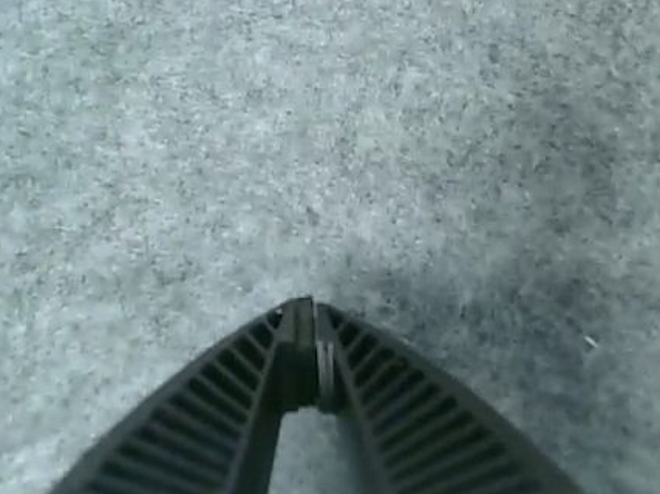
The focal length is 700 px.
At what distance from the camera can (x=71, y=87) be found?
0.572 ft

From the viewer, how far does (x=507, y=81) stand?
17.5cm

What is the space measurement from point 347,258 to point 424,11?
0.232 feet

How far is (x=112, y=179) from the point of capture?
16.9 centimetres

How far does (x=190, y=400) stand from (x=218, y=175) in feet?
0.254

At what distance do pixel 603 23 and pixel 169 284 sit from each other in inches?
5.12

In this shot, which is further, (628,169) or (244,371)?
(628,169)

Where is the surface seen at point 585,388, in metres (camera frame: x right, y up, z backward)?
(0.057, -0.031, -0.156)

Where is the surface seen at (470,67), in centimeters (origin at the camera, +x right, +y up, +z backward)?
(3.6, 4.6, -17.6)

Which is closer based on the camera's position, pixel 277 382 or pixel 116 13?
pixel 277 382

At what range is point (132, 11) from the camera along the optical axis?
180 mm

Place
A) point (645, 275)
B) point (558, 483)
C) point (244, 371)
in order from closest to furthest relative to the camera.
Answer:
point (558, 483) < point (244, 371) < point (645, 275)

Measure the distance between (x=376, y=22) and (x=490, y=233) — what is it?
0.064m

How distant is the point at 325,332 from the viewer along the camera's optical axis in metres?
0.120

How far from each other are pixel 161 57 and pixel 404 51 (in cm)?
6.2

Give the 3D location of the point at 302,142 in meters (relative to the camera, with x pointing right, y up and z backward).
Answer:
(-0.007, 0.026, -0.171)

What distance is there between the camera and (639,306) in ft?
0.525

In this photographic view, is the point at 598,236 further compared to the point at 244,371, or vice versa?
the point at 598,236

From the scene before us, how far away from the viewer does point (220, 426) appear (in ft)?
0.328

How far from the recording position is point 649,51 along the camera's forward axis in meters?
0.178

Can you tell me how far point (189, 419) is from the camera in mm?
99

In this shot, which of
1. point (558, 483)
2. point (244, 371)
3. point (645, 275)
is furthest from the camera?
point (645, 275)
